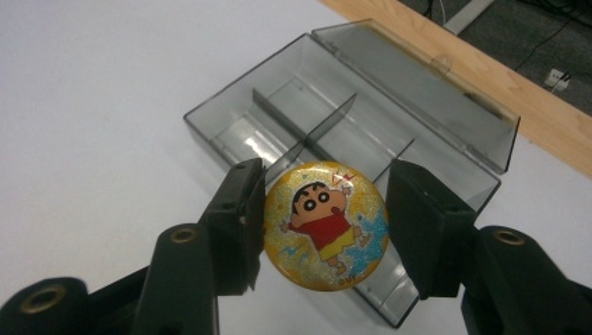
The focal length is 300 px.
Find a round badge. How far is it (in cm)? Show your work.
Location: (326, 211)
Opposite edges: (326, 162), (326, 289)
Size in pixels = 289 - 162 = 127 px
Real size ≈ 3.6 cm
Distance from the camera = focal length · real size / size in pixels = 300 · 3.6 / 127 = 8.5 cm
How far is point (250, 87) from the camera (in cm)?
23.7
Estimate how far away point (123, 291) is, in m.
0.063
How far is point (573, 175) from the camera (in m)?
0.262
